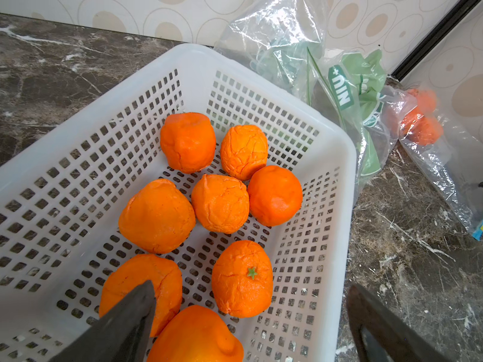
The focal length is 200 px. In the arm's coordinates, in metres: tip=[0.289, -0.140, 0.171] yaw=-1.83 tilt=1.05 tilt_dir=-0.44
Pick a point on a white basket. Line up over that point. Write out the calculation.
White basket: at (44, 245)
Spot straight below the gripper: (205, 305)
Offset right in the picture ≈ -0.148 m
Offset up in the picture ≈ 0.040 m
Picture right, in the arm's axes = (cos(yaw), sin(yaw)) = (cos(-1.83), sin(-1.83)) = (-0.256, -0.967)
Picture up, in the arm's axes = (-sin(yaw), cos(yaw)) = (0.967, -0.256)
Move = offset right × picture right + offset up × picture up = -0.148 × (-0.256, -0.967) + 0.040 × (0.967, -0.256) = (0.077, 0.133) m
Target = tip + move = (0.289, -0.140) + (0.077, 0.133) = (0.366, -0.007) m
Distance to move = √(0.077² + 0.133²) = 0.154 m
Lined up to begin with (within 0.02 m)? 0.154 ≥ 0.02, so no
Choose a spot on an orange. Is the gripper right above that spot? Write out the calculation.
Orange: at (157, 221)
Spot straight below the gripper: (205, 305)
Offset right in the picture ≈ -0.059 m
Offset up in the picture ≈ 0.061 m
Picture right, in the arm's axes = (cos(yaw), sin(yaw)) = (cos(-1.83), sin(-1.83)) = (-0.256, -0.967)
Picture up, in the arm's axes = (-sin(yaw), cos(yaw)) = (0.967, -0.256)
Move = offset right × picture right + offset up × picture up = -0.059 × (-0.256, -0.967) + 0.061 × (0.967, -0.256) = (0.074, 0.041) m
Target = tip + move = (0.289, -0.140) + (0.074, 0.041) = (0.363, -0.099) m
Distance to move = √(0.074² + 0.041²) = 0.085 m
Lined up (within 0.02 m)? 0.085 ≥ 0.02, so no
